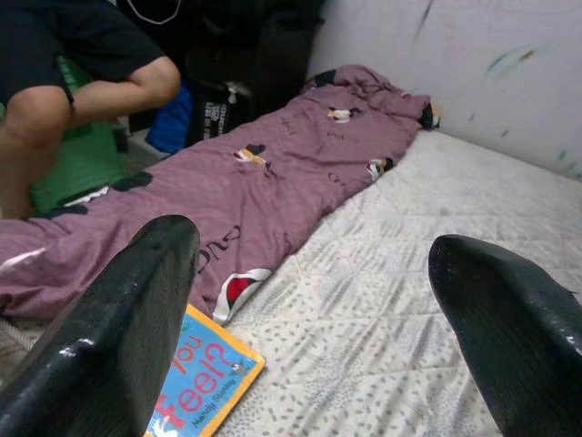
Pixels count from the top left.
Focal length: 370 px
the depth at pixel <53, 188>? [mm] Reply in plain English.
That's 1065 mm.
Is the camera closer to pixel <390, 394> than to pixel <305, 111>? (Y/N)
Y
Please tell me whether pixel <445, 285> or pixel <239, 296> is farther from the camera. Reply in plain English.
Pixel <239, 296>.
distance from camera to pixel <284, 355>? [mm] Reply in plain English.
Its depth is about 504 mm.
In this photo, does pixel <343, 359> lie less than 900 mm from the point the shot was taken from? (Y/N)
Y
